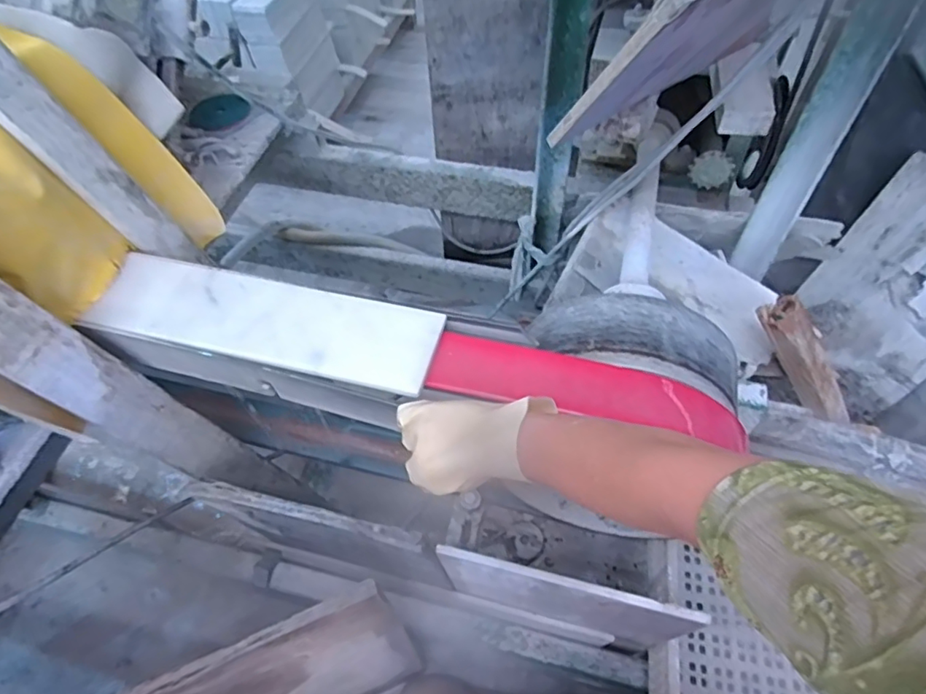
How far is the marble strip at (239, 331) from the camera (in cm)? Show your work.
Endpoints: (107, 288), (432, 357)
True span ≈ 35.7 cm
Span in pixels = √((432 - 107)² + (357 - 288)²) = 332 px
Focal length ≈ 570 px
Depth = focal length × true span / span in pixels = 570 × 35.7 / 332 = 61.3 cm
